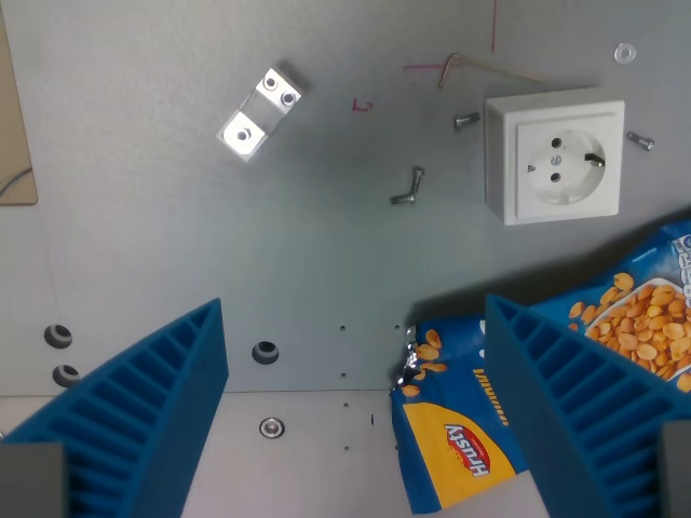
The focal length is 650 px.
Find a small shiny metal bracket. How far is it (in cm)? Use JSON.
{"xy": [259, 114], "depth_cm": 37.7}
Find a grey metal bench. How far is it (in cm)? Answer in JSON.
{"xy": [162, 216], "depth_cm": 42.3}
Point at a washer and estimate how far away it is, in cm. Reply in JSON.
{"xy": [624, 52], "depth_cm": 38.6}
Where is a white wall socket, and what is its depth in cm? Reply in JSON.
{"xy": [556, 159], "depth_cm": 36.7}
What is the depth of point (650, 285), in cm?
40.7
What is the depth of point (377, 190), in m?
0.42
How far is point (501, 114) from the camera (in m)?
0.36
